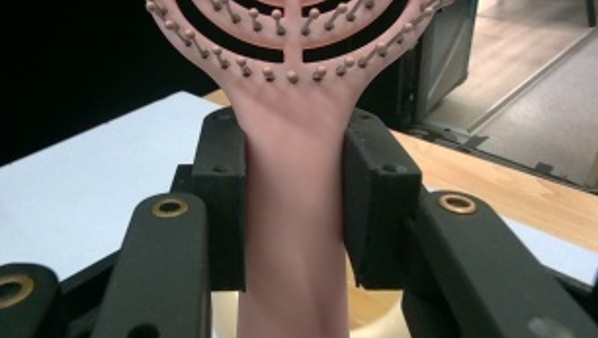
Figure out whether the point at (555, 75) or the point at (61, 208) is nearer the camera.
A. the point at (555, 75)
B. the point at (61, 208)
B
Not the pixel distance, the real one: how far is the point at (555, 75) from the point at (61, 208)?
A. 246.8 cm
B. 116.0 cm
A
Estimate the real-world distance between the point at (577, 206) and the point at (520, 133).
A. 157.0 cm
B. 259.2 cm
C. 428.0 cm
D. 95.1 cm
A
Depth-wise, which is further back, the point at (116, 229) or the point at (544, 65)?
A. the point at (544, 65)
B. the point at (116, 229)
A
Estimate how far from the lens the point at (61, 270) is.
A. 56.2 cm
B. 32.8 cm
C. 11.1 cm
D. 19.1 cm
B
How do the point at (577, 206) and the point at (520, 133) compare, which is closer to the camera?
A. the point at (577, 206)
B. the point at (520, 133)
A
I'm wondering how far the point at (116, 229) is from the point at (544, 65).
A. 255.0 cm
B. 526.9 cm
A
